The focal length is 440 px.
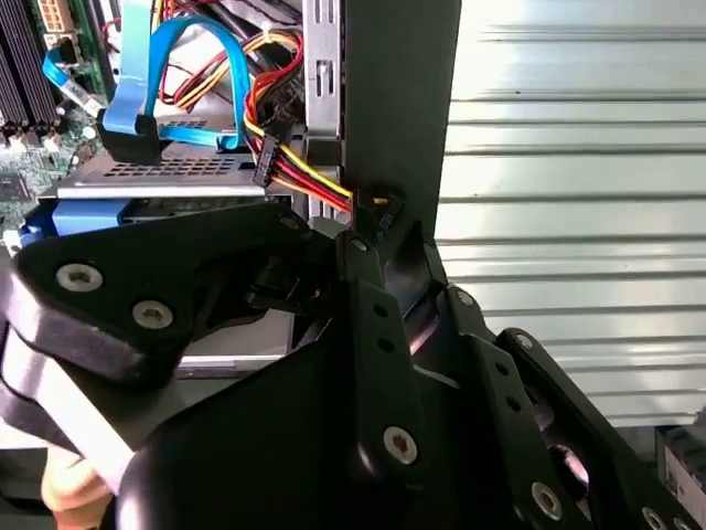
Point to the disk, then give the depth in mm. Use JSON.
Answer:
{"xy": [167, 178], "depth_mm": 198}

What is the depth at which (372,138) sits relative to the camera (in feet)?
0.50

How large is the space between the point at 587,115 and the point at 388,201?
245 millimetres

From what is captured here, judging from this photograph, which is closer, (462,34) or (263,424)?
(263,424)

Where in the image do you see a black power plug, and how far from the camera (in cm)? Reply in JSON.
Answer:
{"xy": [377, 205], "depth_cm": 15.6}

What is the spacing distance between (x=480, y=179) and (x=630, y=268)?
0.579 feet

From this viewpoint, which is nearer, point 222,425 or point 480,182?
point 222,425

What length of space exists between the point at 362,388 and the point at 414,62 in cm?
11.1

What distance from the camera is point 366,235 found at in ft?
0.44

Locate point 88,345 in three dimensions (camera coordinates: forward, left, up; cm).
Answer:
(6.5, 3.9, -1.2)

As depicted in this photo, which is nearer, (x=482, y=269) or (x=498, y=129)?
(x=498, y=129)

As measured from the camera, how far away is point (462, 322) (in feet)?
0.37

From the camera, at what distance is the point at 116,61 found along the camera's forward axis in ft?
0.93

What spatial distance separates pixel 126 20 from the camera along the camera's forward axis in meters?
0.12

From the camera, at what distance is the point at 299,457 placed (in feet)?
0.21

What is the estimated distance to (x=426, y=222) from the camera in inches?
6.74

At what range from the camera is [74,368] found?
0.07 metres

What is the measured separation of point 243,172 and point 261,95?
0.04m

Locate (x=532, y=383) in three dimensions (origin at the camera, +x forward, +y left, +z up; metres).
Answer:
(0.111, -0.046, -0.031)
